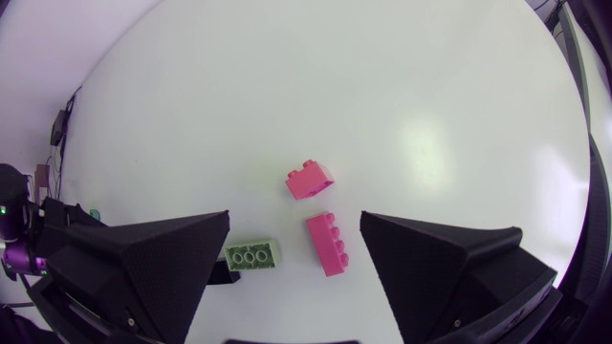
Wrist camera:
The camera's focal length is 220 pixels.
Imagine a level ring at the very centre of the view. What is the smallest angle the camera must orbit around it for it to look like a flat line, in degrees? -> 76
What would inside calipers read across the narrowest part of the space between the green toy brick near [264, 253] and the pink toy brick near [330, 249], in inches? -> 1.7
